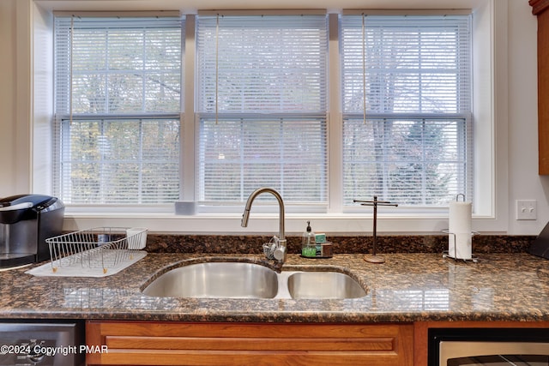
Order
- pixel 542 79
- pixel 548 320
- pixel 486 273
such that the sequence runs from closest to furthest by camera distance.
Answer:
pixel 548 320
pixel 486 273
pixel 542 79

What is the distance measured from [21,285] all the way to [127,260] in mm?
399

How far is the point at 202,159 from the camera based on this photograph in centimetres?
166

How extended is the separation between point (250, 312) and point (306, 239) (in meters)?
0.65

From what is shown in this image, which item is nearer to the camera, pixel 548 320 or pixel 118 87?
pixel 548 320

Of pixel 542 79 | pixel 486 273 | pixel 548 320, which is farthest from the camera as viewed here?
pixel 542 79

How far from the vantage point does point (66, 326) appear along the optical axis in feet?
2.71

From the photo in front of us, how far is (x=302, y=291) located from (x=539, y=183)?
1487 mm

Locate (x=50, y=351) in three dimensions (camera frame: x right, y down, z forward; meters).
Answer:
(-0.70, 0.53, 0.83)

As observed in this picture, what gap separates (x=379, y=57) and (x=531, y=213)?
49.8 inches

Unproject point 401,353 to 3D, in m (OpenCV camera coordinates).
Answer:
(0.41, 0.55, 0.85)

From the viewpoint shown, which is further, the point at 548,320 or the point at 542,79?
the point at 542,79

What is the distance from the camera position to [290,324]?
2.80 ft

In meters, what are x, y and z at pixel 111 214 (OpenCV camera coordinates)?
(-0.97, 0.19, 1.57)

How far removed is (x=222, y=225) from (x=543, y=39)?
2.09 meters

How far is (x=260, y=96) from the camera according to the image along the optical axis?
166 cm

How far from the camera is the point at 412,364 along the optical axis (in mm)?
854

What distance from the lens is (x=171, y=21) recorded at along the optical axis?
1.68 meters

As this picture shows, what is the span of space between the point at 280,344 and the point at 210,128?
1.27 meters

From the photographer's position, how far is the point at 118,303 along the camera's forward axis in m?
0.89

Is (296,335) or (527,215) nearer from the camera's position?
(296,335)

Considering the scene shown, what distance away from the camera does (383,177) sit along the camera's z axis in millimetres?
1657

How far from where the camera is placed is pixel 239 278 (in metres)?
1.41
